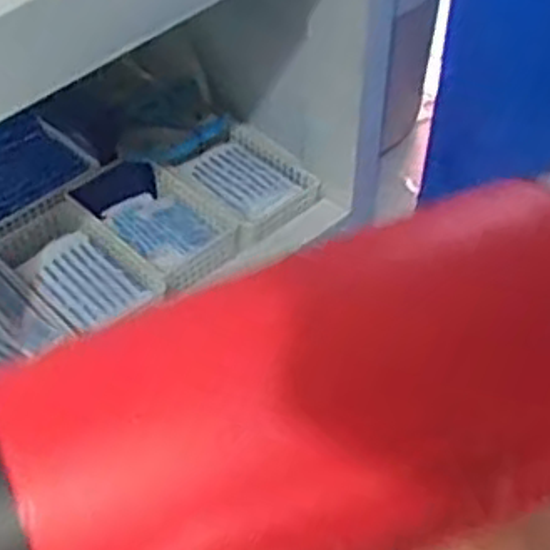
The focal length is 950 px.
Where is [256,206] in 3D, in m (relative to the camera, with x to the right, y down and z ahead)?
(-0.014, -0.050, 0.702)

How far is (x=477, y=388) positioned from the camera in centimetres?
20.6

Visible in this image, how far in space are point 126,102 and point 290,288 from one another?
1.754 ft

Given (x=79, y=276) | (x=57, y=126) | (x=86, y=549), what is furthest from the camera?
(x=57, y=126)

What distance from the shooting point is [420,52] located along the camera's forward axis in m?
0.854

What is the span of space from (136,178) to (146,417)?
1.729ft

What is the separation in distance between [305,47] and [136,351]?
1.594 feet

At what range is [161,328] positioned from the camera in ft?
0.716

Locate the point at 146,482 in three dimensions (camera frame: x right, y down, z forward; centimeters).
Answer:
(-2.6, 4.1, 18.7)

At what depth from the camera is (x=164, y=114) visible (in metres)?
0.725

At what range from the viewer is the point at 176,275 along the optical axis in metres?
0.665

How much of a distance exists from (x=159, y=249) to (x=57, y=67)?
26.6 centimetres

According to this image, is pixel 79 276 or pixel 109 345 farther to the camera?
pixel 79 276

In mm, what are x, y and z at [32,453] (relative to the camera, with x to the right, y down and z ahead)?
(-48, 36, 185)

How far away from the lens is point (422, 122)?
94.7 centimetres

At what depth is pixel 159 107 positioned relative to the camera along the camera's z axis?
0.726 m

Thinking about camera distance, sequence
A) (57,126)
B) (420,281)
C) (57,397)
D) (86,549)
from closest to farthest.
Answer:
(86,549) → (57,397) → (420,281) → (57,126)

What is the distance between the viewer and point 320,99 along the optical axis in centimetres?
72.1

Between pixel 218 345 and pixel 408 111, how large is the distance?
76.6 centimetres

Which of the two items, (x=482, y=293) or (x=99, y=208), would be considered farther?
(x=99, y=208)

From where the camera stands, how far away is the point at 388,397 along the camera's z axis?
20.3 cm

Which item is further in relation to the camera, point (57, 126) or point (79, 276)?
point (57, 126)
